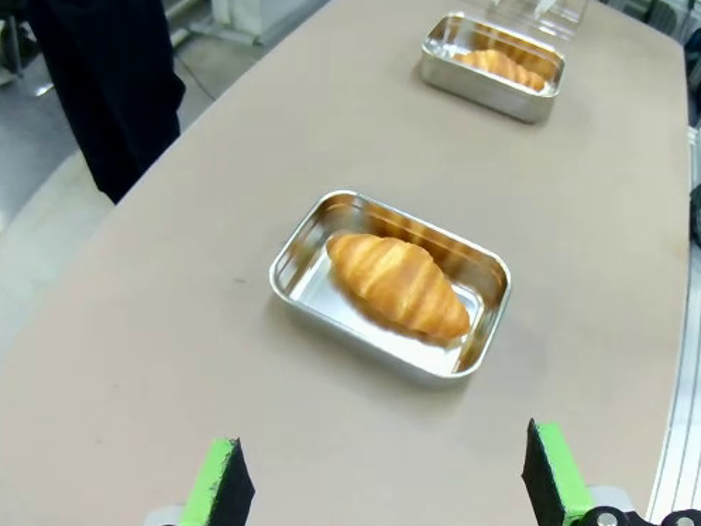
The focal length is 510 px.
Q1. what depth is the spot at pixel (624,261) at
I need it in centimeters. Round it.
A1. 52 cm or so.

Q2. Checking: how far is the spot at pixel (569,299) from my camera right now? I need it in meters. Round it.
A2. 0.49 m.

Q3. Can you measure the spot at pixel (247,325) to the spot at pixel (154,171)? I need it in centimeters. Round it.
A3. I get 23 cm.

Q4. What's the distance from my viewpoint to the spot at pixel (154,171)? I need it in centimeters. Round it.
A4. It's roughly 54 cm from the lens.

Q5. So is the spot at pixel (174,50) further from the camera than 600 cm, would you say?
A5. no

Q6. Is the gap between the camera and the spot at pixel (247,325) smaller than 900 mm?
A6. yes

